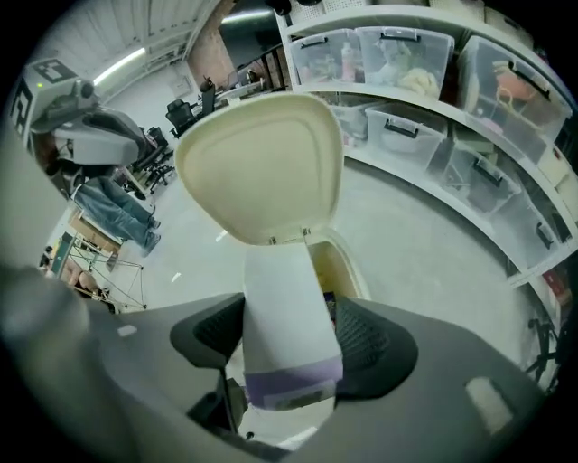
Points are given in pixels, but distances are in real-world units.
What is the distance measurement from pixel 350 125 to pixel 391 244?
77.4 cm

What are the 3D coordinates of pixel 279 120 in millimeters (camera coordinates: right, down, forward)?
(-10, -96, 101)

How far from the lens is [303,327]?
2.88 inches

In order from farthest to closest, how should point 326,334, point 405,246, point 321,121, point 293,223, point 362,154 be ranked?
1. point 362,154
2. point 405,246
3. point 293,223
4. point 321,121
5. point 326,334

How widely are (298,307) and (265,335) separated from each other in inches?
1.08

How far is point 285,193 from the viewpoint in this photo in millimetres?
177

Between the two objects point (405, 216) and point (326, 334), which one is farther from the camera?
point (405, 216)

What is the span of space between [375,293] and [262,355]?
622mm

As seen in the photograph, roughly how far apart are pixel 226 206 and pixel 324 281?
17.68 inches

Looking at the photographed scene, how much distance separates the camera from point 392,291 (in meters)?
0.49

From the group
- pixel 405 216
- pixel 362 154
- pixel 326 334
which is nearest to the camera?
pixel 326 334

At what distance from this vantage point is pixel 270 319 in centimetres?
7.8

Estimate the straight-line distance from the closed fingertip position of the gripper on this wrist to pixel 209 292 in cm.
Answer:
68.3

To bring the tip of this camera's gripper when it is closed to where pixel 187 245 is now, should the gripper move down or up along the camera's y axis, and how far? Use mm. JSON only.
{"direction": "down", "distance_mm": 54}

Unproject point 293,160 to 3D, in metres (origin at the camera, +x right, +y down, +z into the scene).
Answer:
(0.003, -0.076, 0.139)

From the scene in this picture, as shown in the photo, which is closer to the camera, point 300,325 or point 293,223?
point 300,325

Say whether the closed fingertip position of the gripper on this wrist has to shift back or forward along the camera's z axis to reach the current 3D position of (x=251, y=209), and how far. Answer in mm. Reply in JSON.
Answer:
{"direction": "forward", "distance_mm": 80}

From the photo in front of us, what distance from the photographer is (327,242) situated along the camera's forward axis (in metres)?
0.26

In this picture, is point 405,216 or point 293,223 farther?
point 405,216

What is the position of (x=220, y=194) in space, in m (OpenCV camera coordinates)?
(-0.085, -0.042, 0.152)

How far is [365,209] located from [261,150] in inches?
31.20

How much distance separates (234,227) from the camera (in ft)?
0.68

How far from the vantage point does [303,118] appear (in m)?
0.10

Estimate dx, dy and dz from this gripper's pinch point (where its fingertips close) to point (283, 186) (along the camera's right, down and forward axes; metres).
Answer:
(-0.003, -0.107, 0.061)

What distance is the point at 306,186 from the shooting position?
176 millimetres

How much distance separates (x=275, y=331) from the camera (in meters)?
0.07

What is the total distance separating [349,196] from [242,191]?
818mm
